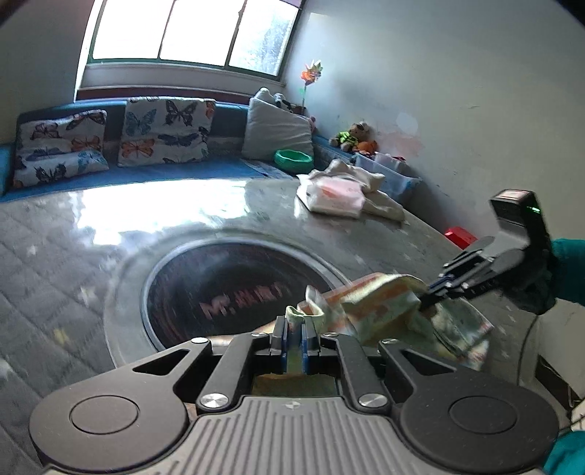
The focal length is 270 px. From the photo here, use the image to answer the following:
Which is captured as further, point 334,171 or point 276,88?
point 276,88

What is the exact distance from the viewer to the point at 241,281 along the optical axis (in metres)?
0.315

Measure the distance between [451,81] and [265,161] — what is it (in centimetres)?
151.5

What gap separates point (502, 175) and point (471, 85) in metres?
0.641

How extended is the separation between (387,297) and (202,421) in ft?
0.740

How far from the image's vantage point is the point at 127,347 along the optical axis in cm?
19.2

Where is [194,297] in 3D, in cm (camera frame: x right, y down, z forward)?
(-10.7, 4.6, 27.2)

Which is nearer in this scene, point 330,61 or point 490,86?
point 490,86

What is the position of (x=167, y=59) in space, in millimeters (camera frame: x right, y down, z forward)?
(-1214, -1859, 1842)

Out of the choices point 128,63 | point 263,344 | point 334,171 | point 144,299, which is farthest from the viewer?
point 128,63

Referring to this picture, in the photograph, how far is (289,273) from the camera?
35.3 centimetres

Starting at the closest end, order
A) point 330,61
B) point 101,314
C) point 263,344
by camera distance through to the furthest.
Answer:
1. point 263,344
2. point 101,314
3. point 330,61

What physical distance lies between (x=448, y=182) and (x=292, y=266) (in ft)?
5.446

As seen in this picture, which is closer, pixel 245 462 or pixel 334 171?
pixel 245 462

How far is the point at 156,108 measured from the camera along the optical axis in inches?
52.85

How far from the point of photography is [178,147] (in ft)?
4.956

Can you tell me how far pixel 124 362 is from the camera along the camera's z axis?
0.180 meters

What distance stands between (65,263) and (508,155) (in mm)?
1946

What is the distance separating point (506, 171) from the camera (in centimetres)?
120.7

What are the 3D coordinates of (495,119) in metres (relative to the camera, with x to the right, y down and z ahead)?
(1.269, -0.851, 1.169)

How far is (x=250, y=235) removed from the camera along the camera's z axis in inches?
15.75

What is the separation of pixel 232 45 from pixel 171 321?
2.947 metres

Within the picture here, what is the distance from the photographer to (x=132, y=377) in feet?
0.199
